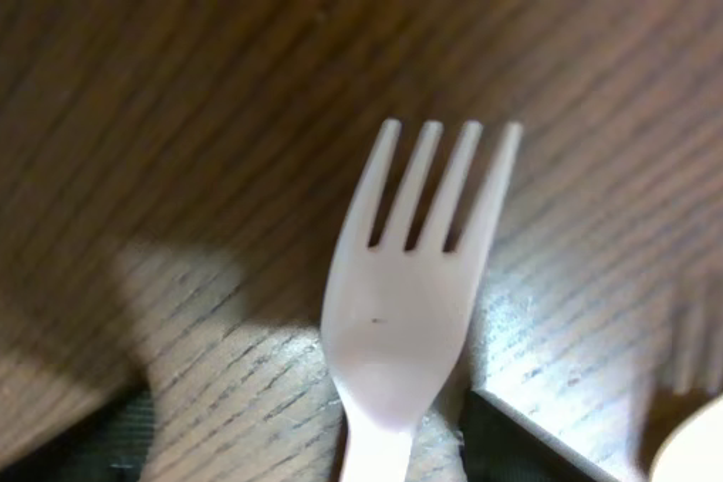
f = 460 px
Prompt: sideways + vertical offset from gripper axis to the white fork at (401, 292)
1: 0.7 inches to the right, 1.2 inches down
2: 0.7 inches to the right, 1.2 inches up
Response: 2

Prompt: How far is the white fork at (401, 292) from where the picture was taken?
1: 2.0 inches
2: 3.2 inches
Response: 2

